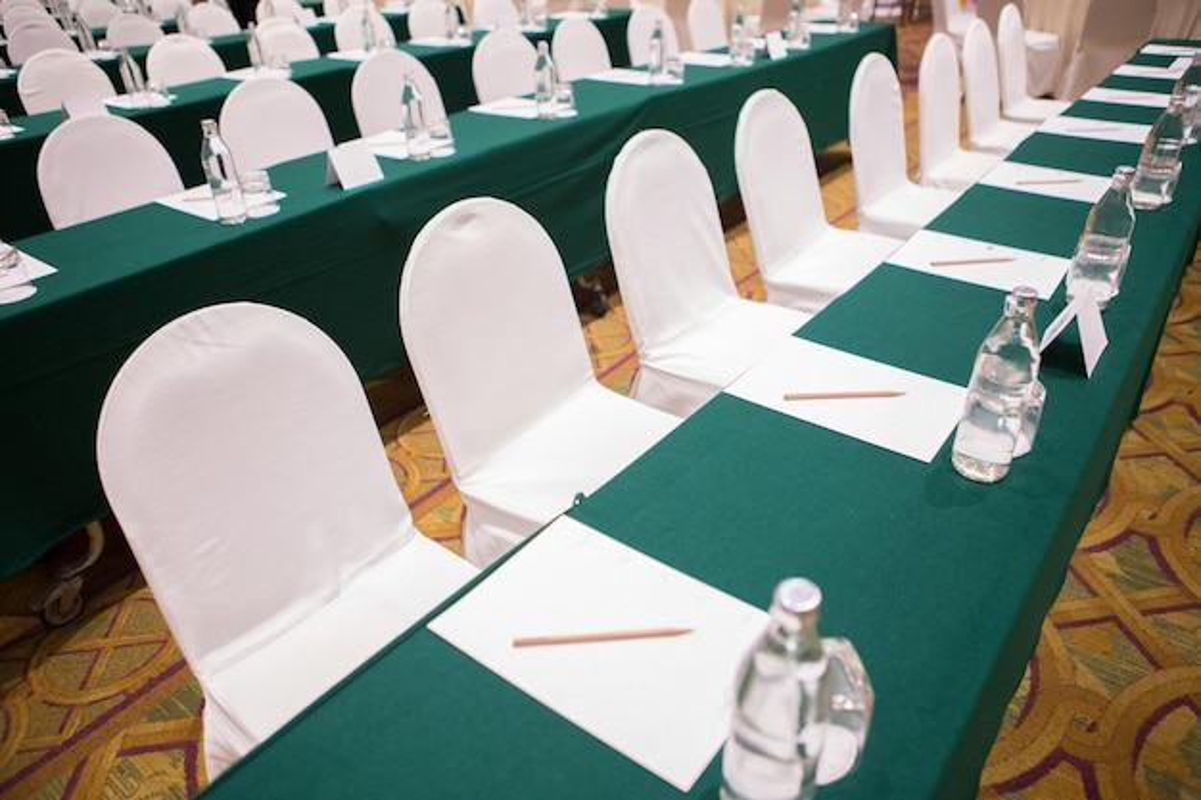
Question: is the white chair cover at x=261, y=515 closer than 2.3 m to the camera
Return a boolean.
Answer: true

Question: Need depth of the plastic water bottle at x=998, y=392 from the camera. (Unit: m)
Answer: 1.19 m

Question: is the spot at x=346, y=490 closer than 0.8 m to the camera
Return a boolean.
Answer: false

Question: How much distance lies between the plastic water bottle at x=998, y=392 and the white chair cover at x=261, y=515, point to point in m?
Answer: 0.88 m

